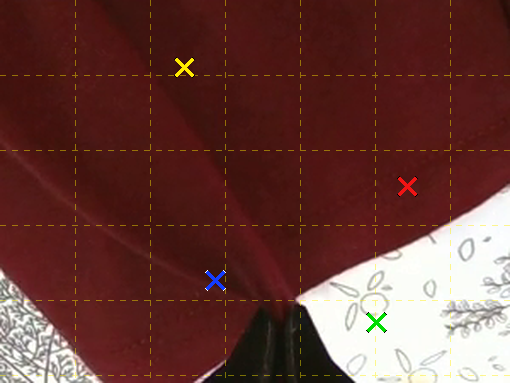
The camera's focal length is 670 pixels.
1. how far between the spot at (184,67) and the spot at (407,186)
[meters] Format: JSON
{"answer_m": 0.057}
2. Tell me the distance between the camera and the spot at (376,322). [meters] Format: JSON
{"answer_m": 0.187}
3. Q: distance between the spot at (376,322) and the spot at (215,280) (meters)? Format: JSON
{"answer_m": 0.057}
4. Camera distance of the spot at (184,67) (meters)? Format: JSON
{"answer_m": 0.137}
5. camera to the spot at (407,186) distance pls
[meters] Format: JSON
{"answer_m": 0.152}
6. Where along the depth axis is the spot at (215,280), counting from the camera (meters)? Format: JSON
{"answer_m": 0.155}
